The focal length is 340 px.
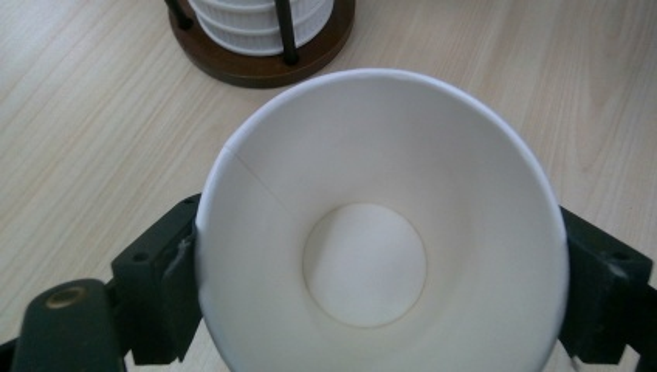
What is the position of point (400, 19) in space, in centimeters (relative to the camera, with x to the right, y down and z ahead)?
(4.4, -10.3, 20.6)

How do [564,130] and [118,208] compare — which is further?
[564,130]

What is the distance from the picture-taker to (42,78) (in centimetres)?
18.6

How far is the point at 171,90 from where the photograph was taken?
0.612 ft

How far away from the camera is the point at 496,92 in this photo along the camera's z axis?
0.631ft

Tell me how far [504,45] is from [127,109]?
221 millimetres

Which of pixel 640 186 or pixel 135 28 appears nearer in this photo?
pixel 640 186

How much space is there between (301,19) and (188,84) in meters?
0.07

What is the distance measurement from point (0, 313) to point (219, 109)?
5.34 inches

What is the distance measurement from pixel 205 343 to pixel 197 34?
0.16 m

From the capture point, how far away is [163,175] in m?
0.17

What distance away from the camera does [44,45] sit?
7.60 inches

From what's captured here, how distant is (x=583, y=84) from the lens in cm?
19.6

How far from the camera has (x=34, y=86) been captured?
18.5cm

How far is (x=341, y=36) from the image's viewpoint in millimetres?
189

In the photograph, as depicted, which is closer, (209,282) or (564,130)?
(209,282)

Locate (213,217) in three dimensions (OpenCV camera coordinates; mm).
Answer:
(-26, 7, 75)

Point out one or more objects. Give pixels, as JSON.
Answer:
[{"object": "cup", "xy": [372, 256]}]
